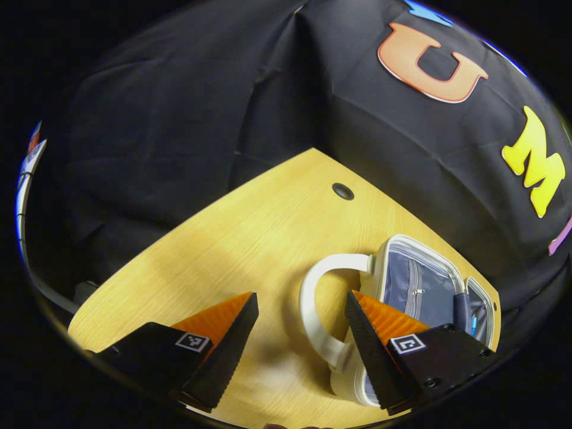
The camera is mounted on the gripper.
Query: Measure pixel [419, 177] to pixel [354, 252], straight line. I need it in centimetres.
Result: About 30.4 centimetres, straight-line.
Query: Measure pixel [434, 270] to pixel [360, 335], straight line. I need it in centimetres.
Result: About 21.4 centimetres, straight-line.
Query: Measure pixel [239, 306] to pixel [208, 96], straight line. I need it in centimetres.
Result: About 45.7 centimetres, straight-line.
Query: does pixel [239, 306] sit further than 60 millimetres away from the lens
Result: yes
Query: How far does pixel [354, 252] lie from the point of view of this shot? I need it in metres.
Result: The depth is 0.246 metres.
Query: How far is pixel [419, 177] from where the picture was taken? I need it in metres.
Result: Close to 0.368 metres.
